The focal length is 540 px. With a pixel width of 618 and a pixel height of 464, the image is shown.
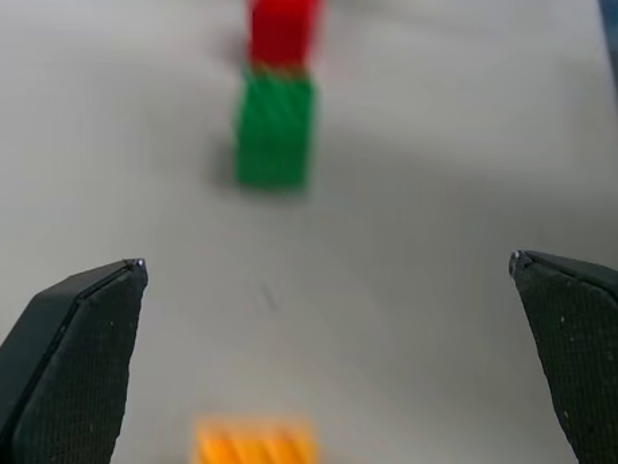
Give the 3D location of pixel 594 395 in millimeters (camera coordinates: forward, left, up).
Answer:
(78, -41, -24)

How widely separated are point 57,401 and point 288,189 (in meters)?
0.158

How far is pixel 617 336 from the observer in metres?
0.073

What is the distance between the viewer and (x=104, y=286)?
0.267 feet

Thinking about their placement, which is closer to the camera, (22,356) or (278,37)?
(22,356)

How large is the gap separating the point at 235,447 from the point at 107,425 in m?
0.053

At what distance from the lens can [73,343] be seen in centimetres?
6.8

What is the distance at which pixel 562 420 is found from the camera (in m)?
0.088

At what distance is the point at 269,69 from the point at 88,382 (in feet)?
0.677

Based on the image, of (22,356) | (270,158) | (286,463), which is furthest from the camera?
(270,158)

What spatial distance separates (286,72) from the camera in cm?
25.3

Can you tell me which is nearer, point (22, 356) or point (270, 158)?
point (22, 356)

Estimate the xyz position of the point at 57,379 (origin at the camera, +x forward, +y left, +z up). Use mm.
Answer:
(63, 31, -18)

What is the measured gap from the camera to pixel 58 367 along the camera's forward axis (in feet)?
0.208

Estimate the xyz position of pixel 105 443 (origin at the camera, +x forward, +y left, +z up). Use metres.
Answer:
(0.077, 0.030, -0.032)

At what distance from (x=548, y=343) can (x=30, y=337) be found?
81 mm

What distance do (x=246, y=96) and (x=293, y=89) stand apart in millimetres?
19

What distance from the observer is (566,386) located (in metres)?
0.086

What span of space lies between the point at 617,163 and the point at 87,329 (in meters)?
0.248

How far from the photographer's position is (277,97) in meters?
0.208

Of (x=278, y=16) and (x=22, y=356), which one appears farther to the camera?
(x=278, y=16)

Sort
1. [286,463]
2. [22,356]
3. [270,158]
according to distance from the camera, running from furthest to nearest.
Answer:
[270,158] > [286,463] > [22,356]

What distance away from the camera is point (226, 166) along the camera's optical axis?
0.218 metres
